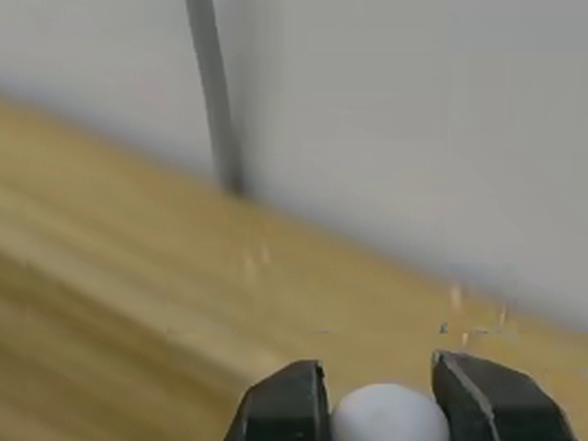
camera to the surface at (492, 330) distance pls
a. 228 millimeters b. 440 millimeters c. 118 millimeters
a.
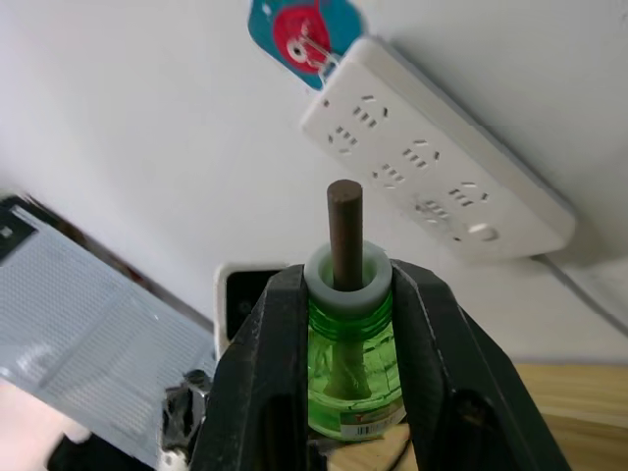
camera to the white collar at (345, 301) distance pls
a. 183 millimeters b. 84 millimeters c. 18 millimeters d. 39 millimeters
b.
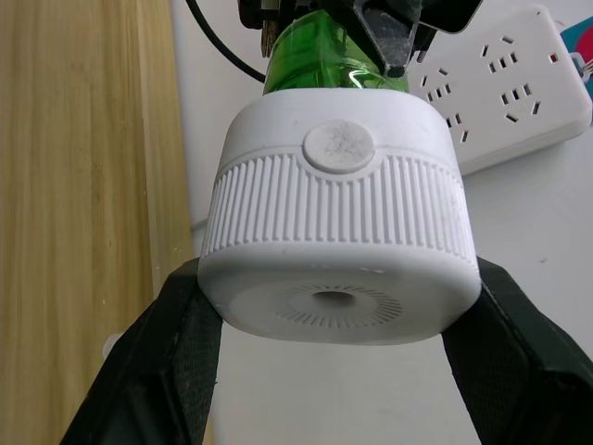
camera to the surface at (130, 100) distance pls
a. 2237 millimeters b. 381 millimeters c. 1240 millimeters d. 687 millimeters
b.
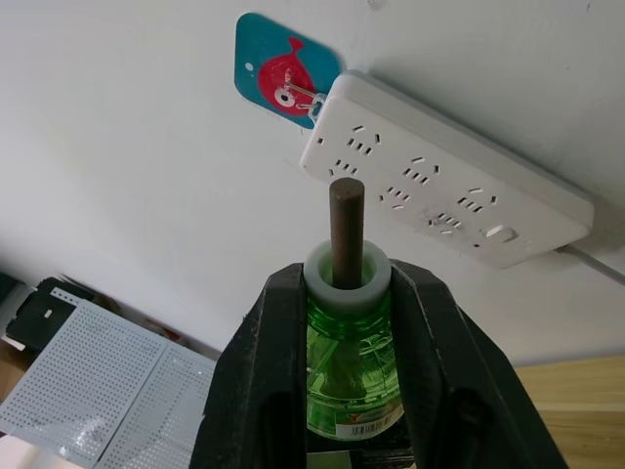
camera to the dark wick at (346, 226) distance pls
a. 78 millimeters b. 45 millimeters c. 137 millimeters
a.
